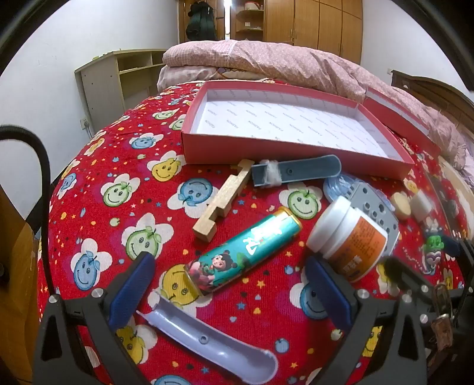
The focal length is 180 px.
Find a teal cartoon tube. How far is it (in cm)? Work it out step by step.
Pixel: (243, 252)
Opposite edges: (236, 235), (254, 265)
Span in pixels = sqrt((254 - 236)^2 + (265 - 235)^2) = 35 px
Actual span: about 2.1 cm
Distance from the camera = focal length * actual span / span in pixels = 180 * 2.1 / 35 = 10.8 cm
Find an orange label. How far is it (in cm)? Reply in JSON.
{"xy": [347, 237], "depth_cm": 7.9}
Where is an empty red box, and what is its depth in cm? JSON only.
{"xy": [296, 124], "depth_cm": 21.4}
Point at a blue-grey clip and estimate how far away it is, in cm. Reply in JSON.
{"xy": [293, 173], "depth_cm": 14.2}
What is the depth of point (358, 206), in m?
0.114
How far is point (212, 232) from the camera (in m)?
0.115
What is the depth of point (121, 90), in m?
0.882
